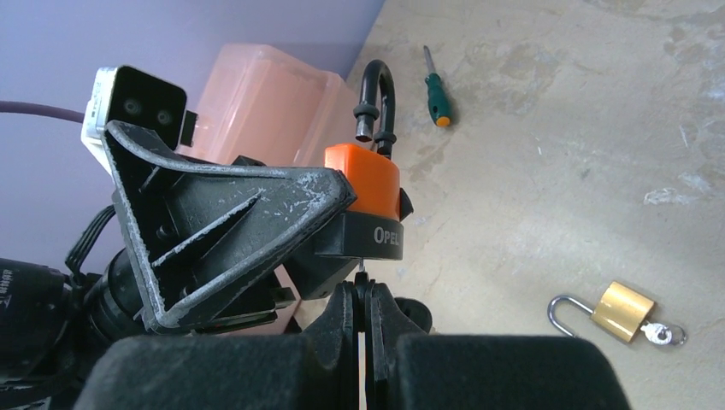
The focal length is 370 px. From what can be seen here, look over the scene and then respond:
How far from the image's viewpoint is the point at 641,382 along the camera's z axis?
0.893 ft

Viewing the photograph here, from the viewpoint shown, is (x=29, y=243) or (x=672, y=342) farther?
(x=29, y=243)

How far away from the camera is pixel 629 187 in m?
0.311

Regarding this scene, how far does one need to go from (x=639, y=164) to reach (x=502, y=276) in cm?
15.5

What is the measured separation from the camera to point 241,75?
45.3cm

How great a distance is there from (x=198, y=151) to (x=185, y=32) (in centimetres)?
20.1

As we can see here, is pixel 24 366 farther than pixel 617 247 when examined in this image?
No

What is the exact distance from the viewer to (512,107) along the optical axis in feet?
1.364

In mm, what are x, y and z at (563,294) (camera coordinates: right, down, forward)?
(172, 75, 327)

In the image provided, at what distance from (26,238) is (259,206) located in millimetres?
637

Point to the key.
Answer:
[363,271]

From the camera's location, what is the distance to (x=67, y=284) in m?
0.194

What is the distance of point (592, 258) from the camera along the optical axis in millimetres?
317

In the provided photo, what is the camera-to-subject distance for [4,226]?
53.5 cm

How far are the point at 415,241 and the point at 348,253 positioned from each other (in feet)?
1.131

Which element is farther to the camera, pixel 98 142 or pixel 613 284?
pixel 613 284

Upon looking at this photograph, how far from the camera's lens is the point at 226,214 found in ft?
0.453

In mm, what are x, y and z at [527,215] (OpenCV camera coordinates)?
(158, 6, 370)
